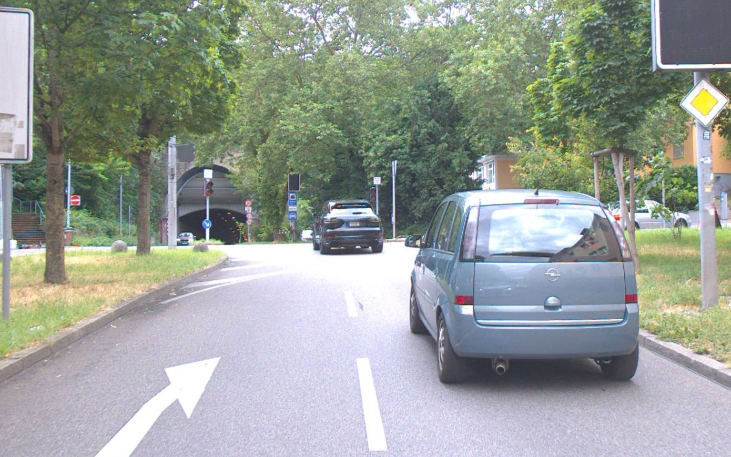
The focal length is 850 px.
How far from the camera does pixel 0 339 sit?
319 inches

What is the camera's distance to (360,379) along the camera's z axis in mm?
7402

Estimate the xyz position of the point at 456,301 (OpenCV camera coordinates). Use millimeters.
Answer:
(702, 537, 6537)

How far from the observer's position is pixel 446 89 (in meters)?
48.2

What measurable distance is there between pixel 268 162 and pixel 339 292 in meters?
43.6

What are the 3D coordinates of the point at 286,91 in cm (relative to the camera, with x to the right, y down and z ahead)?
(-566, -936, 6074)

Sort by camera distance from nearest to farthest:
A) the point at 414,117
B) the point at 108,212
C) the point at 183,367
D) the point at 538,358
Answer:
the point at 538,358, the point at 183,367, the point at 414,117, the point at 108,212

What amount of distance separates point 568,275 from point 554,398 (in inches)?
36.4

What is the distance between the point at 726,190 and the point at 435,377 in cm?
5622

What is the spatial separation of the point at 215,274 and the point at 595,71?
922 centimetres

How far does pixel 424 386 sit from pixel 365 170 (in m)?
45.0

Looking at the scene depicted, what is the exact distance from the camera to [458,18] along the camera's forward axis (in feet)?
180

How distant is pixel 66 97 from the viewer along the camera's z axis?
14.5 meters

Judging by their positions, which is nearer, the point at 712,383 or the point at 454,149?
the point at 712,383

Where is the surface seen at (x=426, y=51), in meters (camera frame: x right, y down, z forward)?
(3.73, -10.36, 51.76)

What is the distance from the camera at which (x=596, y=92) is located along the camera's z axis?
14.5 metres

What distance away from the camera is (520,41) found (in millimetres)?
44051

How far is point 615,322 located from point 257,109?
5248 centimetres

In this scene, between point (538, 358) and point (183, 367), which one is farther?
point (183, 367)

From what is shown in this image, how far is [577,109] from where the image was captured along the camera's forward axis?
49.4 feet

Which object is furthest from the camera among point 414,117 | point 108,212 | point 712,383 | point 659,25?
point 108,212

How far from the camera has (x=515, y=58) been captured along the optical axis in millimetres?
43609
